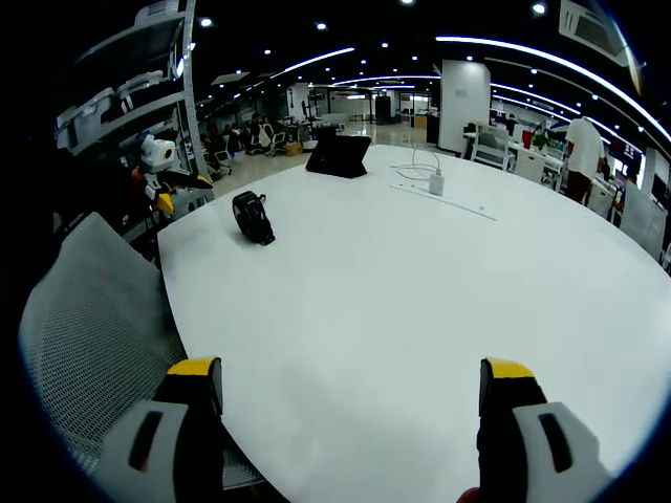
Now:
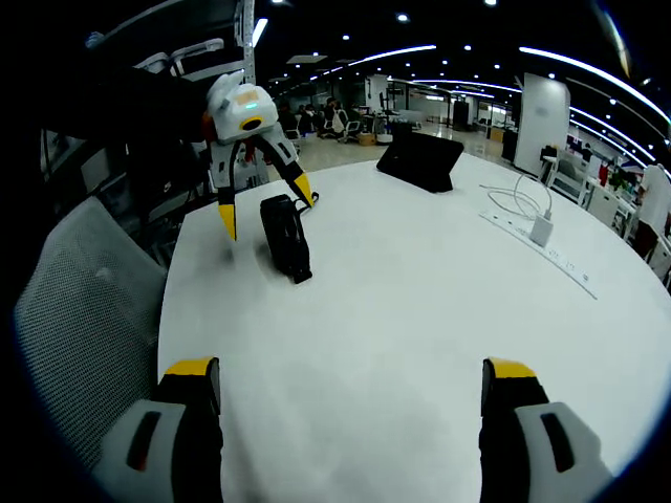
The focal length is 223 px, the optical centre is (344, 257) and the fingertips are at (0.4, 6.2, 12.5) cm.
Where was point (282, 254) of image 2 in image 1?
[252, 231]
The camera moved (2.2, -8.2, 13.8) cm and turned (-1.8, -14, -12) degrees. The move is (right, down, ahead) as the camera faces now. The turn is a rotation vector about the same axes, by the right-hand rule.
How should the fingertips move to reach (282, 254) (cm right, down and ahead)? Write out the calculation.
Match in image 1: (252, 231)
Lens distortion: too large to triangulate
Depth ≈ 26.5 cm
Right of the camera = (x - centre x) × depth / focal length = (282 - 344) × 26.5 / 223 = -7.4 cm
Down from the camera = (y - centre y) × depth / focal length = (254 - 257) × 26.5 / 223 = -0.4 cm
Offset = (right, down, depth) - fingertips = (-7.4, -0.4, 26.5) - (0.4, 6.2, 12.5) = (-7.8, -6.6, 14.0) cm
Would the fingertips close on that exact spot? no
